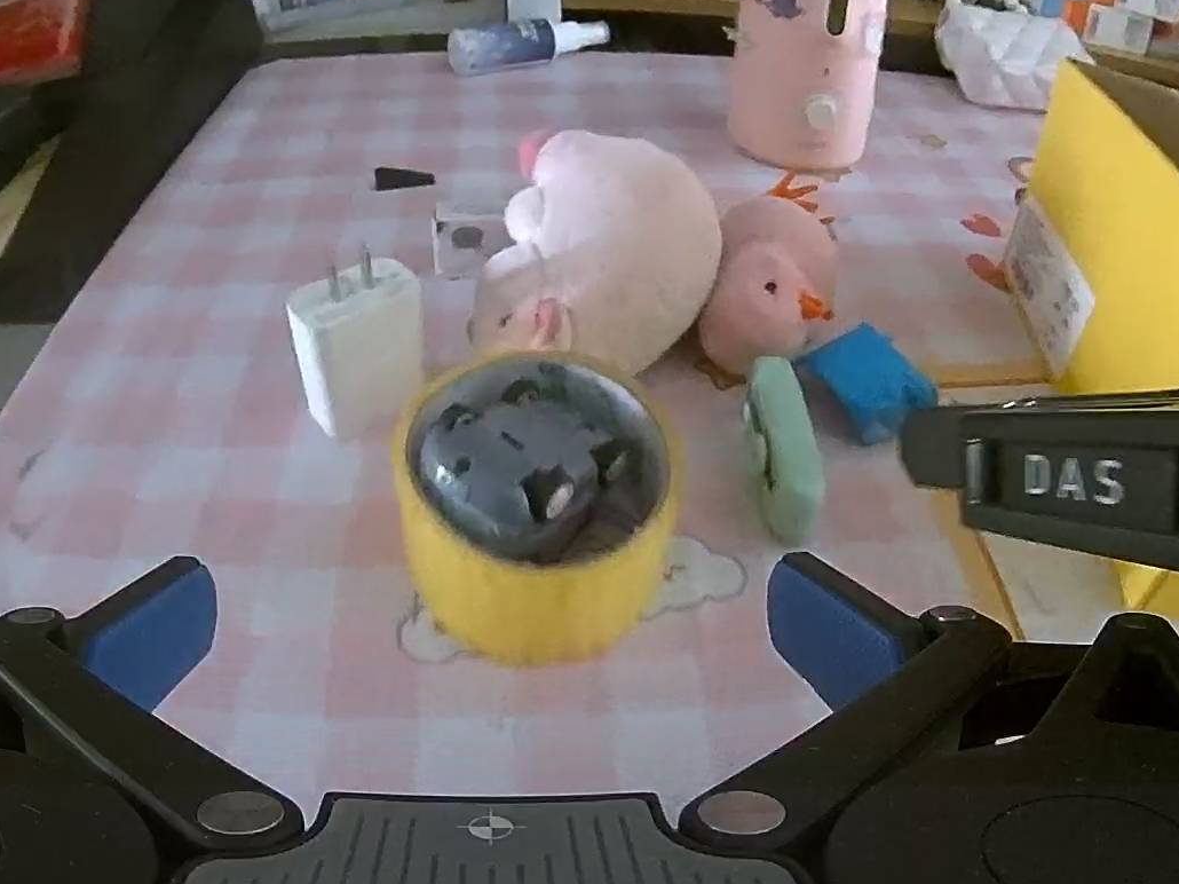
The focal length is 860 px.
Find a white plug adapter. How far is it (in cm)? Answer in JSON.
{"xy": [357, 342], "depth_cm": 28.8}
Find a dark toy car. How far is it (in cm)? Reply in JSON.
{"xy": [509, 466], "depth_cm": 23.0}
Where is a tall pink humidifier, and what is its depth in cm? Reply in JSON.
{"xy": [809, 25], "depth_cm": 41.1}
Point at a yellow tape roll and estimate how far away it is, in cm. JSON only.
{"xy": [538, 575], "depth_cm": 21.1}
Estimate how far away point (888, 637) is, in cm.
9.8
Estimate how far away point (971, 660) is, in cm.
7.9
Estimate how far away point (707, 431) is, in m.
0.30
